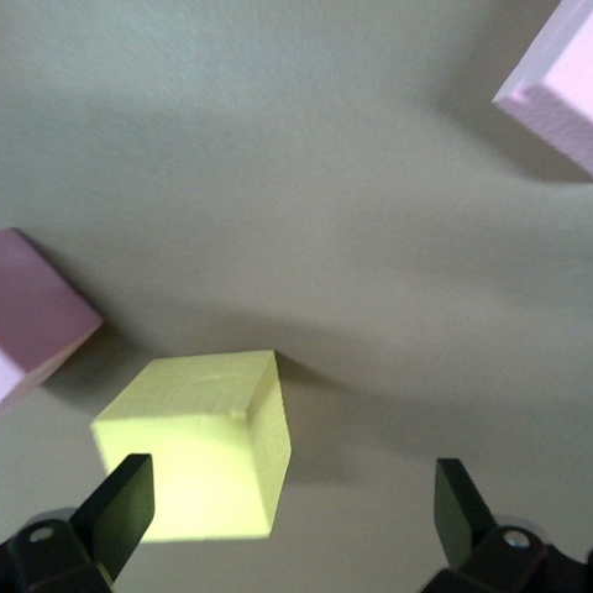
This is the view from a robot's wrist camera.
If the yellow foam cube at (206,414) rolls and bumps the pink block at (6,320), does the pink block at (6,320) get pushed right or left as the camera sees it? left
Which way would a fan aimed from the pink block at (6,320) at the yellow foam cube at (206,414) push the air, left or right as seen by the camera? right
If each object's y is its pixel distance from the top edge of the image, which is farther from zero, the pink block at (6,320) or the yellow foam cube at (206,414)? the yellow foam cube
